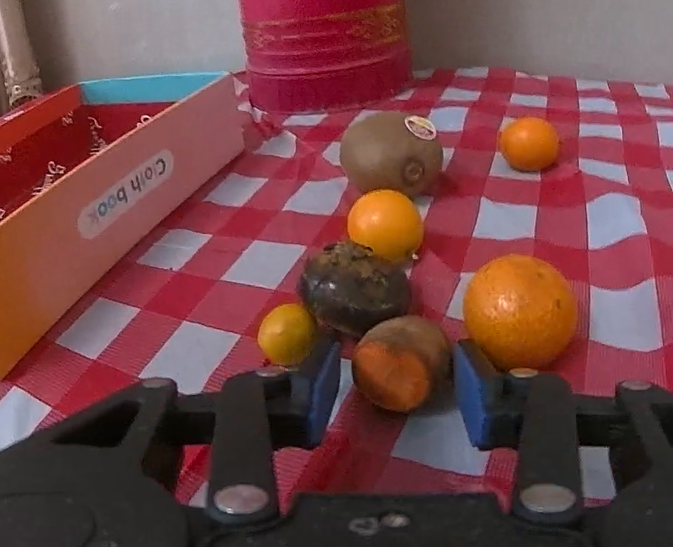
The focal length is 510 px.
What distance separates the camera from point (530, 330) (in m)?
0.159

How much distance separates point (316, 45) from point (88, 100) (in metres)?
0.208

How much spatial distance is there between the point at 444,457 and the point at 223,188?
0.758 feet

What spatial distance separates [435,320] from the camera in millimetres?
199

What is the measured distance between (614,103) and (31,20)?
87.3 cm

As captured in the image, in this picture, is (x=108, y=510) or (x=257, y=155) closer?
(x=108, y=510)

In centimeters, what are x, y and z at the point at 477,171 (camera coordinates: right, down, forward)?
(8.4, -6.1, 30.1)

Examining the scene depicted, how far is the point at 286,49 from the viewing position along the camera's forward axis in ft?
1.299

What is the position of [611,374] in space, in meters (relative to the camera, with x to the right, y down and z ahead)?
(0.096, 0.038, 0.164)

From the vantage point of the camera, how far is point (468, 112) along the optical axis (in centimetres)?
37.4

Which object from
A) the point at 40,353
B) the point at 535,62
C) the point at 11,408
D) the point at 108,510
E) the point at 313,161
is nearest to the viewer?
the point at 108,510

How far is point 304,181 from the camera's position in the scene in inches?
12.56

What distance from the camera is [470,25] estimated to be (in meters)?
0.469

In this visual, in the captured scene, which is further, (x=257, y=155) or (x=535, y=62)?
(x=535, y=62)

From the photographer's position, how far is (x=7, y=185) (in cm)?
34.9

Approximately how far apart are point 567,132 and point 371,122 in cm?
15.2

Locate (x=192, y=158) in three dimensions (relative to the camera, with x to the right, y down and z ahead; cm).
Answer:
(-9.2, -7.0, 31.5)

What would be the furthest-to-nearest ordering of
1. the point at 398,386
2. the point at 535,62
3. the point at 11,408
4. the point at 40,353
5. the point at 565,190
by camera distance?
1. the point at 535,62
2. the point at 565,190
3. the point at 40,353
4. the point at 11,408
5. the point at 398,386

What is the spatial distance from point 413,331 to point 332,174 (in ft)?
0.587

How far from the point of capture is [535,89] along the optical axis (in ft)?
1.338

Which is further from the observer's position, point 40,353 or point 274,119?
point 274,119

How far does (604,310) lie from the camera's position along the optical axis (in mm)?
190

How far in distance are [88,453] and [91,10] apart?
0.780 meters
